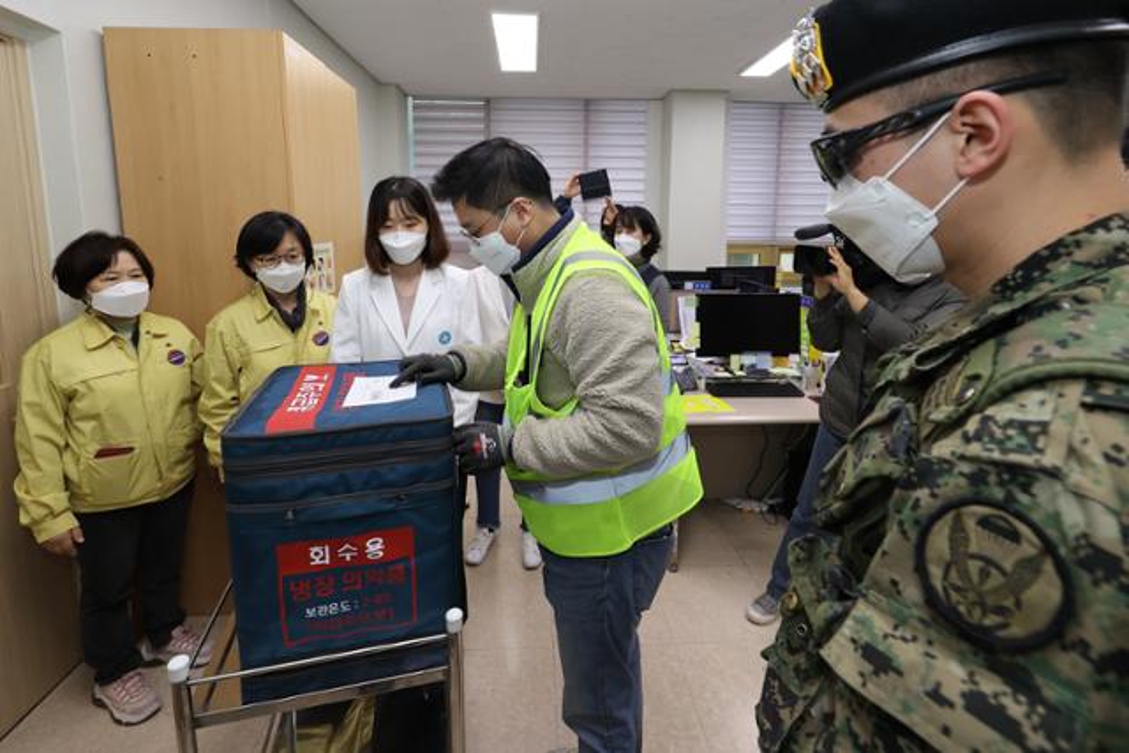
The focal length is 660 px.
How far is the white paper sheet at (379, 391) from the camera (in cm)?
118.2
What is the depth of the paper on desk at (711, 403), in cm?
287.4
